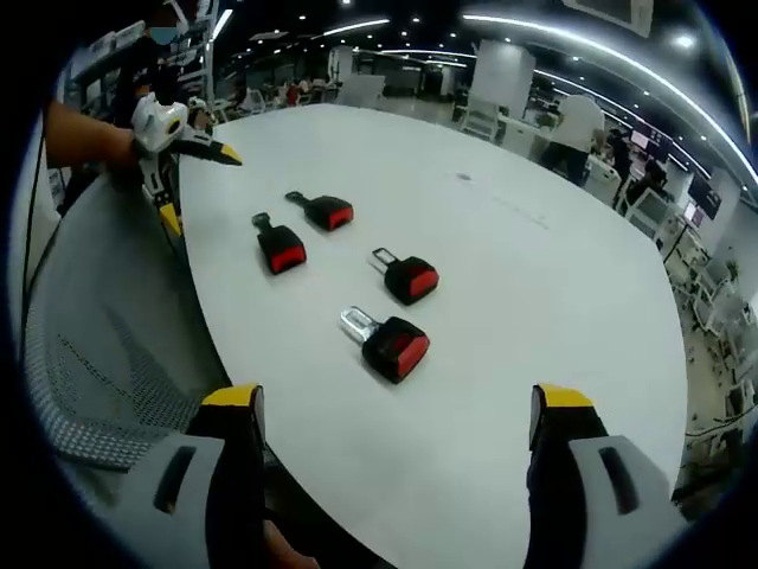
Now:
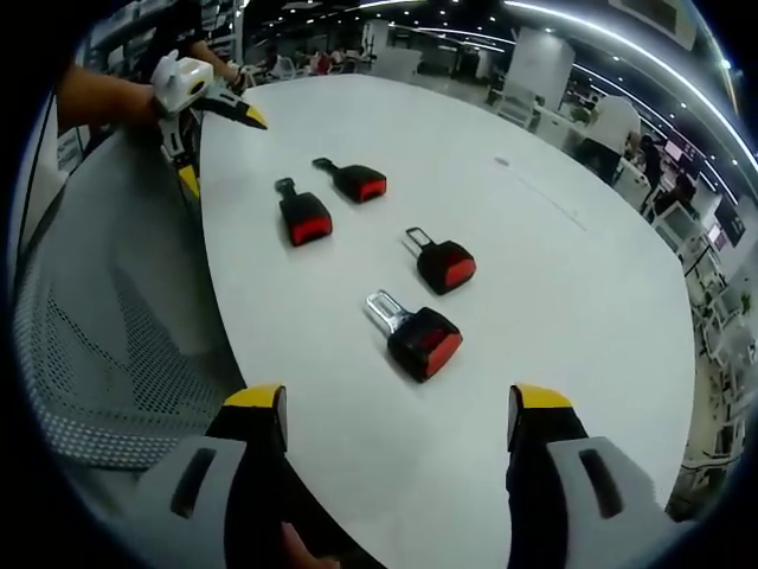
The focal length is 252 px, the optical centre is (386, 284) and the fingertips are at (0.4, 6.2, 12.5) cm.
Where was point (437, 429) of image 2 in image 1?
[414, 425]
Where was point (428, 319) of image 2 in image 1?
[396, 326]
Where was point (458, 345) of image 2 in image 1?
[427, 347]
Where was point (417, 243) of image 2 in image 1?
[383, 262]
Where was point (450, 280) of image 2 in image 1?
[415, 290]
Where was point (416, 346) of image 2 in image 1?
[386, 350]
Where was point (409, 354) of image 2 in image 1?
[381, 359]
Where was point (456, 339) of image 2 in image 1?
[423, 342]
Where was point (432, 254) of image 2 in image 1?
[397, 269]
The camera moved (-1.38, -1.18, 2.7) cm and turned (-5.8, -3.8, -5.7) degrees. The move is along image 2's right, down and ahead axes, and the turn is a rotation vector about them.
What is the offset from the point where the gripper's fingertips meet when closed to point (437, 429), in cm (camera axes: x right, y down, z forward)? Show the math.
In image 1: (414, 425)
Lens distortion: too large to triangulate
Depth ≈ 17.3 cm
Right of the camera ≈ 4.0 cm
Down from the camera ≈ 11.5 cm
From the fingertips = (right, down, depth) − fingertips = (4.0, 11.5, 17.3) − (0.4, 6.2, 12.5) = (3.6, 5.3, 4.8) cm
Between the fingers? no
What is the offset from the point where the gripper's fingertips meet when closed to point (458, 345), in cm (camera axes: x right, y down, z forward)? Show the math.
In image 1: (427, 347)
Lens distortion: too large to triangulate
Depth ≈ 20.4 cm
Right of the camera ≈ 6.1 cm
Down from the camera ≈ 5.2 cm
From the fingertips = (right, down, depth) − fingertips = (6.1, 5.2, 20.4) − (0.4, 6.2, 12.5) = (5.7, -1.0, 7.9) cm
Between the fingers? no
